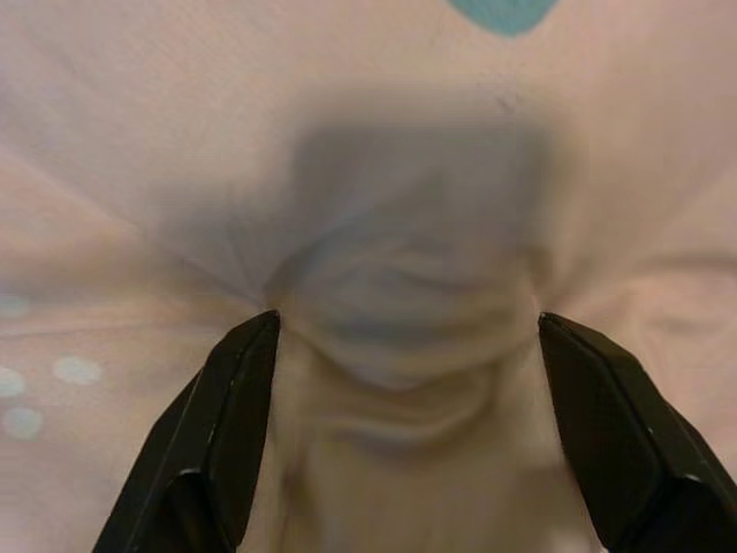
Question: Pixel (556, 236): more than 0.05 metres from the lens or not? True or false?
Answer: true

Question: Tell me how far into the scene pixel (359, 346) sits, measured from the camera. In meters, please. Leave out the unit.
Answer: 0.103

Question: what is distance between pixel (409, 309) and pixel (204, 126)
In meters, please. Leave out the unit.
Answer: 0.055

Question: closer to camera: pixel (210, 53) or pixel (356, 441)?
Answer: pixel (210, 53)

